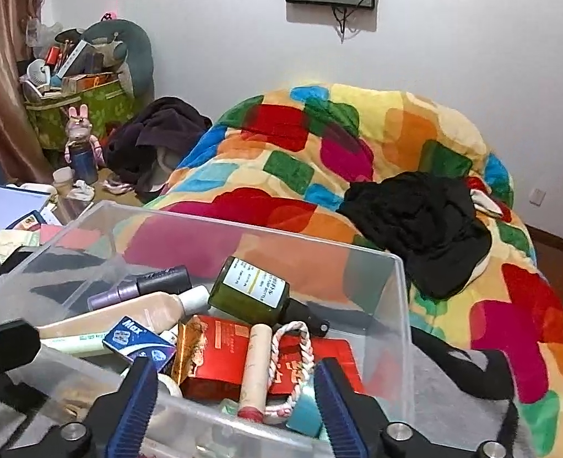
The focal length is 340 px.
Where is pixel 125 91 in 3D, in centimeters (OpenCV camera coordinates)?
(-79.4, -76.4, 158.3)

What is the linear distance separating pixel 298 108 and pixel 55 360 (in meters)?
0.78

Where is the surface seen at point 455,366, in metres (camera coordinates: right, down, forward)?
(0.141, 0.100, 0.228)

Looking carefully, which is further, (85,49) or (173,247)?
(85,49)

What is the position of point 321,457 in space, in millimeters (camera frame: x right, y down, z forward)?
(20, 94, 119)

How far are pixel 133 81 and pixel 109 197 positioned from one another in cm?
94.8

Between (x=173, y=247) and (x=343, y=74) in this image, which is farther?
(x=343, y=74)

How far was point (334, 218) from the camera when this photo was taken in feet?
1.77

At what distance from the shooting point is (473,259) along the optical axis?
0.54m

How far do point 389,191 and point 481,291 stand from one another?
28.1 cm

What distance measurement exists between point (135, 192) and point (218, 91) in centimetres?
98.3

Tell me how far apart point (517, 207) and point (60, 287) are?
207.2 cm

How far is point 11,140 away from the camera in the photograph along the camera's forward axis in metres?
1.35

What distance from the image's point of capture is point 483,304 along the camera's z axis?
1.526 feet

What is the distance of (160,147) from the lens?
917 mm

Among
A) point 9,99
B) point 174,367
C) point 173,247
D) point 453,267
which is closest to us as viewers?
point 174,367

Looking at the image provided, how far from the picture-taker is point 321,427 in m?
0.17

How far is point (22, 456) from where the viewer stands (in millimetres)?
50

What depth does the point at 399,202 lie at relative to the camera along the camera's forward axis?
625 mm

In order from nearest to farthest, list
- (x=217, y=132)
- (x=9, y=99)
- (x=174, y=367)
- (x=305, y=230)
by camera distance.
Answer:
(x=174, y=367)
(x=305, y=230)
(x=217, y=132)
(x=9, y=99)

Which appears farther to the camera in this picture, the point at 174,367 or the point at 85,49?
the point at 85,49

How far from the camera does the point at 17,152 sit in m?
1.39

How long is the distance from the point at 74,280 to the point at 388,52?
1622 millimetres
